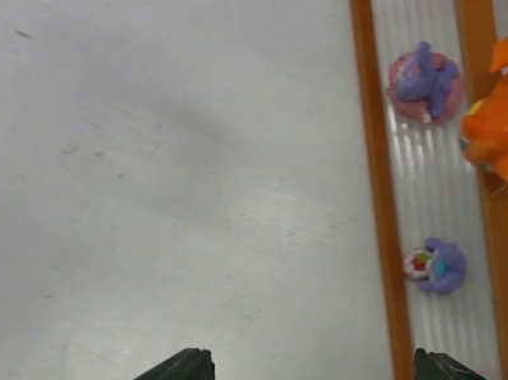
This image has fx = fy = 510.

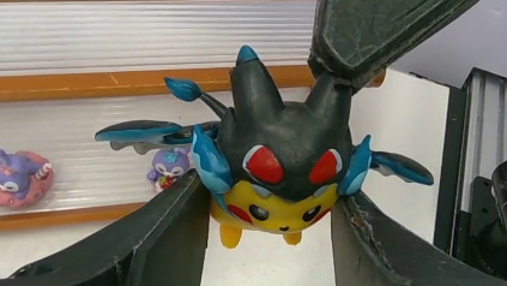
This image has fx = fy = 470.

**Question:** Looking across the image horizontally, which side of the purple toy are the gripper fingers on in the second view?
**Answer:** Right

